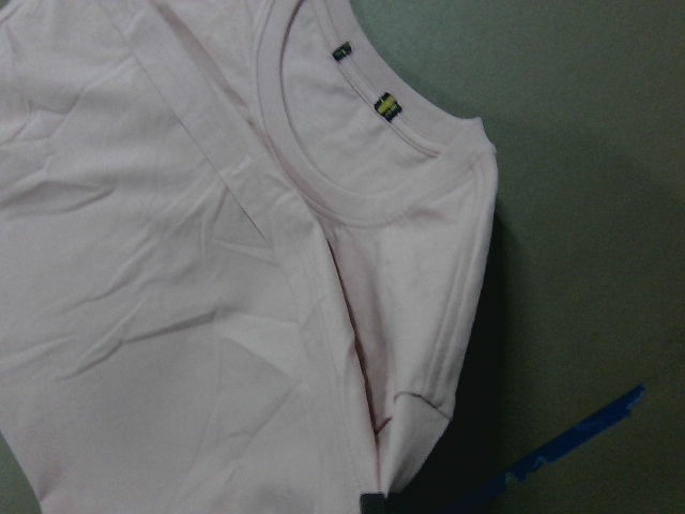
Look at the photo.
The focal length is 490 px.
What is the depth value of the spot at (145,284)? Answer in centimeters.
33.2 centimetres.

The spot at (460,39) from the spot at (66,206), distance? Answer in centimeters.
28.8 centimetres.

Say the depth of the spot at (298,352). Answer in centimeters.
30.2 centimetres.

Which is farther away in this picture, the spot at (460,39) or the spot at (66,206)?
The spot at (66,206).

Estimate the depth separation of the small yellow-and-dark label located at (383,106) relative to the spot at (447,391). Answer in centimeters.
8.4 centimetres.

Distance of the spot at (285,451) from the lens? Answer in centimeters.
29.6 centimetres.

